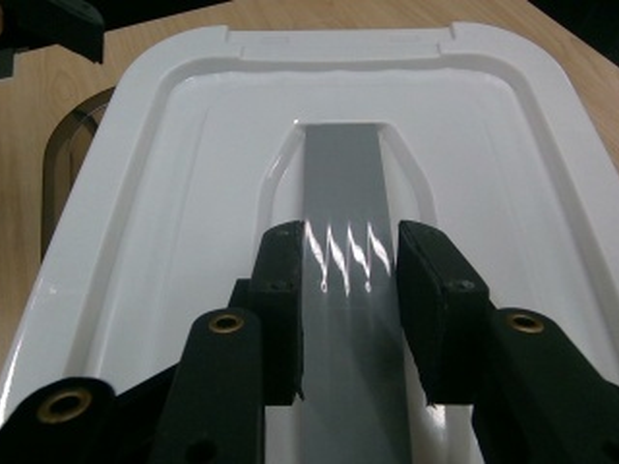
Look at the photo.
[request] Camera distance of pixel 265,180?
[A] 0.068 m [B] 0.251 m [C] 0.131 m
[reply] [C] 0.131 m
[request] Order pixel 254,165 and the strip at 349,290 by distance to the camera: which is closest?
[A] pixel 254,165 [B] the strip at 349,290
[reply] [B] the strip at 349,290
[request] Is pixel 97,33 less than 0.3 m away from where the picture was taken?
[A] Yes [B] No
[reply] [A] Yes
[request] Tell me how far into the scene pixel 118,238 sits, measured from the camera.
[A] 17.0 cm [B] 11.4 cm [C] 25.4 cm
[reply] [B] 11.4 cm
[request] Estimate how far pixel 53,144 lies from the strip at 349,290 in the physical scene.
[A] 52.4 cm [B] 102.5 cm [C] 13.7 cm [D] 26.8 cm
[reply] [C] 13.7 cm
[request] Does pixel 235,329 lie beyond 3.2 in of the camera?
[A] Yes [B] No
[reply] [B] No
